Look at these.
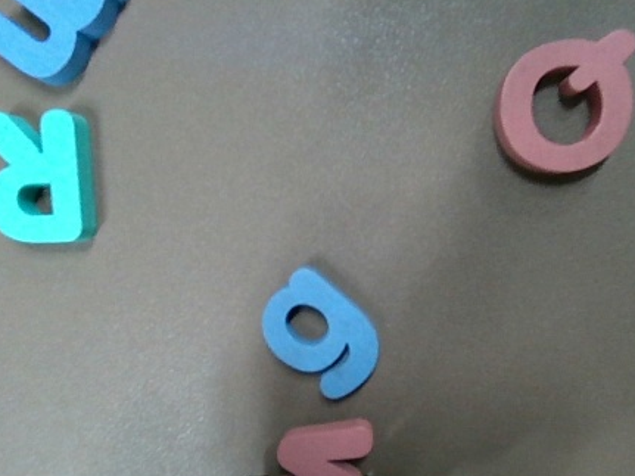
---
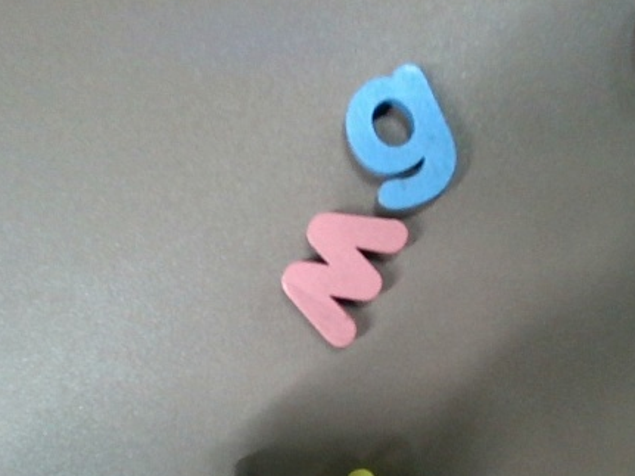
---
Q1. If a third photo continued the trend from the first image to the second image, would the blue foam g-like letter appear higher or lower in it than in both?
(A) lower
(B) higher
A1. (B) higher

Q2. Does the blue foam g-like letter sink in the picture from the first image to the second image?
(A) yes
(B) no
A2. (B) no

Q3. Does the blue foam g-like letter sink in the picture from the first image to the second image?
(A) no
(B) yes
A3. (A) no

